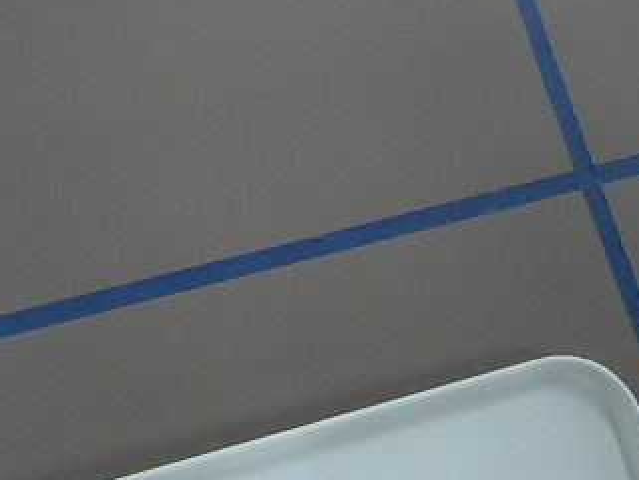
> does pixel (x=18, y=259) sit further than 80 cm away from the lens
Nope.
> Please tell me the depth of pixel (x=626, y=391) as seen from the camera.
41.1 cm.
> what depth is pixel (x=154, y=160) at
43.0 cm.
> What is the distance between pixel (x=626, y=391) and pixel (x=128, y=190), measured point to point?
24.0 cm.
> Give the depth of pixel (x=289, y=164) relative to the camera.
43.5 cm.
